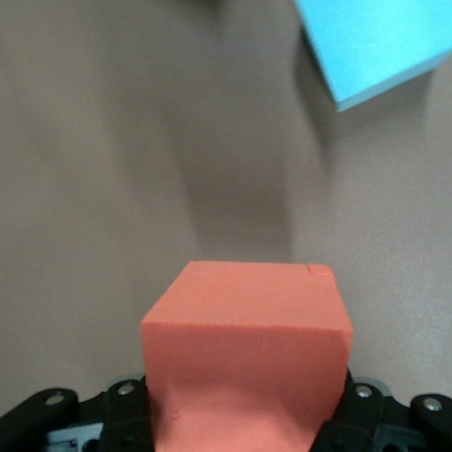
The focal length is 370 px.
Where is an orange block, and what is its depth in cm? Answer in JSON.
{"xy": [247, 341], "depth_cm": 10.6}
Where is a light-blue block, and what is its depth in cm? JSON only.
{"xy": [372, 44], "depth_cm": 16.1}
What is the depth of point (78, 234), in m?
0.27
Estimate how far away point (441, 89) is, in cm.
21.4
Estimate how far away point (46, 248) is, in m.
0.28
